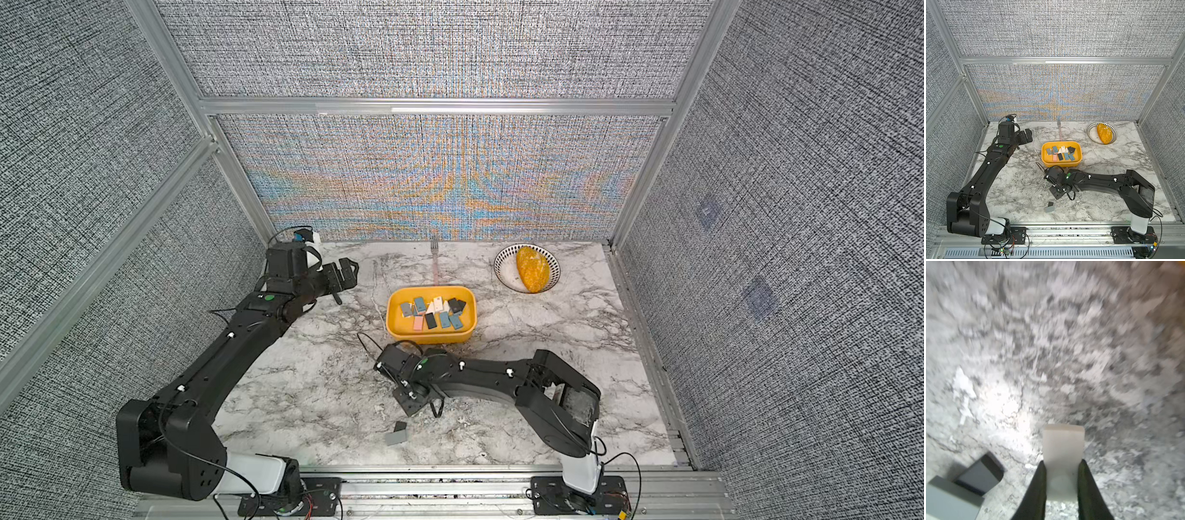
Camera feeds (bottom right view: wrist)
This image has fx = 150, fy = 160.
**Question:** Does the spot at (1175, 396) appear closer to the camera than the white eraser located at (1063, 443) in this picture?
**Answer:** no

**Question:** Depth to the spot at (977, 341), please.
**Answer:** 4.8 in from the camera.

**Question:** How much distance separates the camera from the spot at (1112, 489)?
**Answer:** The camera is 5.4 in from the spot at (1112, 489).

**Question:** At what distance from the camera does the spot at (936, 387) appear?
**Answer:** The spot at (936, 387) sits about 5.1 in away.

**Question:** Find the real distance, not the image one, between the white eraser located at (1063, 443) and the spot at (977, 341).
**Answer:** approx 4.0 in

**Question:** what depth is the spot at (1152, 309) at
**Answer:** Close to 4.4 in.

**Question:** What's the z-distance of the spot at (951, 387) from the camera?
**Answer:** 5.1 in, roughly.

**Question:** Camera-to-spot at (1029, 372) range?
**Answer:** Close to 4.9 in.

